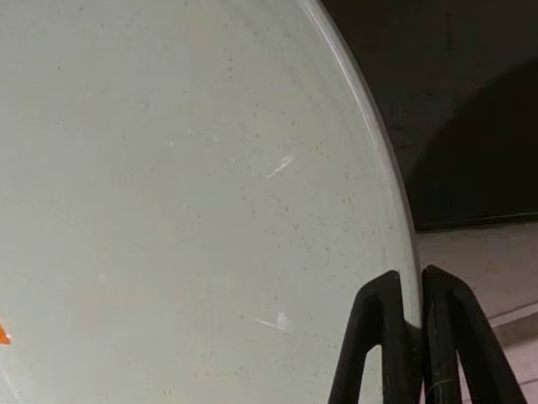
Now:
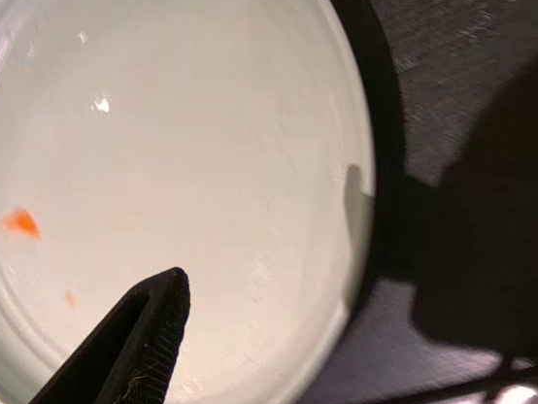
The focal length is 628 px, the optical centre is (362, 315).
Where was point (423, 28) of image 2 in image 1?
[527, 42]
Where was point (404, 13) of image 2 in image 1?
[519, 33]
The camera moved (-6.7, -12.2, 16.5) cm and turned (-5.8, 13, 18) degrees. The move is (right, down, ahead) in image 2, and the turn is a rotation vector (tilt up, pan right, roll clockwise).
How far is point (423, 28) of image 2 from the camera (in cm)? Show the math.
Same point in image 1: (527, 42)
Lens distortion: small
Corrected for the turn = (527, 42) rotated by (5.8, -13, -18) degrees = (283, -48)
Shift in x = 283 - 423 = -140 px
Pixels from centre = 283 - 362 = -79 px
Depth = (focal length × move right - pixels from centre × move ahead) / shift = (628 × (-6.7) - (-79) × 16.5) / (-140) = (-4207.6 - (-1303.5)) / (-140) = -2904.1 / (-140) = 20.7 cm
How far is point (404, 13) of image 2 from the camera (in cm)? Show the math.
Same point in image 1: (519, 33)
Lens distortion: small
Corrected for the turn = (519, 33) rotated by (5.8, -13, -18) degrees = (272, -56)
Shift in x = 272 - 404 = -132 px
Pixels from centre = 272 - 362 = -90 px
Depth = (focal length × move right - pixels from centre × move ahead) / shift = (628 × (-6.7) - (-90) × 16.5) / (-132) = (-4207.6 - (-1485)) / (-132) = -2722.6 / (-132) = 20.6 cm
